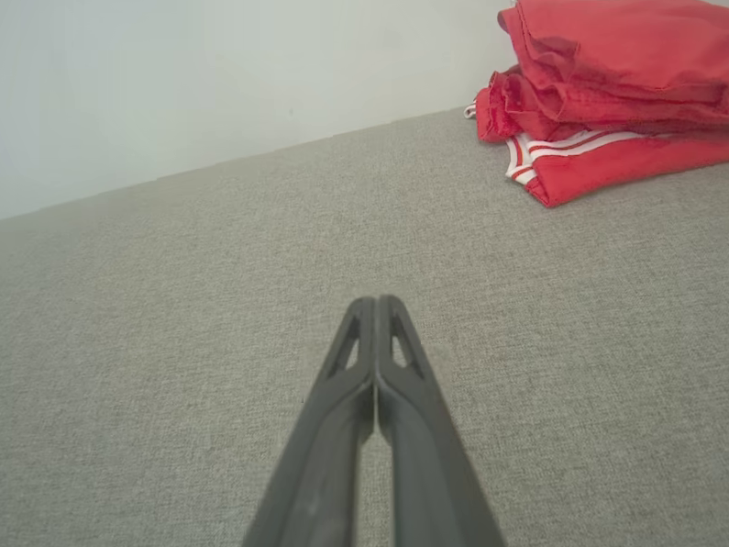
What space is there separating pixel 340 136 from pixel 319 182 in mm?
112

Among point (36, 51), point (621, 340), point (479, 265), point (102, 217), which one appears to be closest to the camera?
point (621, 340)

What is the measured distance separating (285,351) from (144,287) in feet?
0.41

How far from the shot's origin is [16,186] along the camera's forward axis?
0.69m

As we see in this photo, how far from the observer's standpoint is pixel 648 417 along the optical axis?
156mm

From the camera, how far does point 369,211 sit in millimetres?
302

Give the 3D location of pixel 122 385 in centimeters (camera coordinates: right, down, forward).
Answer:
(-12.3, 5.7, 23.2)

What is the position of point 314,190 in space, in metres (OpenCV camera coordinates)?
(-0.038, -0.062, 0.349)

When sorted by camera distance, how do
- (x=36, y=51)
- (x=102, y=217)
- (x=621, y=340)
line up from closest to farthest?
(x=621, y=340) → (x=102, y=217) → (x=36, y=51)

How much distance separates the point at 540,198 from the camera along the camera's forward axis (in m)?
0.27

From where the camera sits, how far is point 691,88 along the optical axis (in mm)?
241

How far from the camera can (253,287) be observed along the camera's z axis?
0.27m

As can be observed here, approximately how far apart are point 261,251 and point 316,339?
0.09 metres

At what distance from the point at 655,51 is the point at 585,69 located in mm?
43

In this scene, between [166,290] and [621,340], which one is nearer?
[621,340]

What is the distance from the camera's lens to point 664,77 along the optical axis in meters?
0.24

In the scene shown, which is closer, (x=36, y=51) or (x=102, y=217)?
(x=102, y=217)

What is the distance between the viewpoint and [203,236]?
1.080 feet

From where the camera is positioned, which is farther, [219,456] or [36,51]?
[36,51]

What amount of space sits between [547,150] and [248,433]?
0.23 meters

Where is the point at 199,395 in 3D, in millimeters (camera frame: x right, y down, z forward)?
(-79, 58, 215)

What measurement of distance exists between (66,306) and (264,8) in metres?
0.43

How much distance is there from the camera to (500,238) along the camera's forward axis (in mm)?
249
